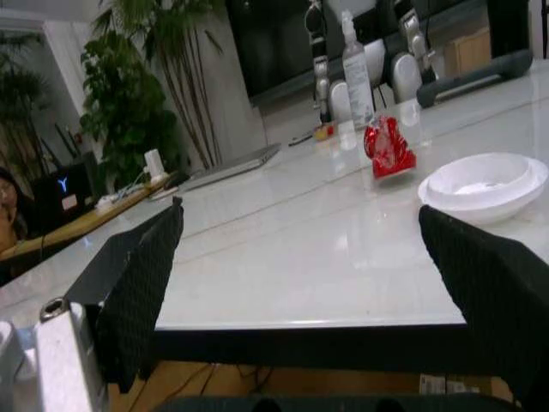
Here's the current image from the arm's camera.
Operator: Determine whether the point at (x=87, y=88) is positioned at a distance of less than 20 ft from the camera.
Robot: yes
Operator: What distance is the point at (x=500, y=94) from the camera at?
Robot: By my estimate, the point at (x=500, y=94) is 1.7 ft from the camera.
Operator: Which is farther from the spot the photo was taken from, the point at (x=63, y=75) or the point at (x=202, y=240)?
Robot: Comparing how far the point at (x=63, y=75) and the point at (x=202, y=240) are from the camera, the farther is the point at (x=63, y=75).
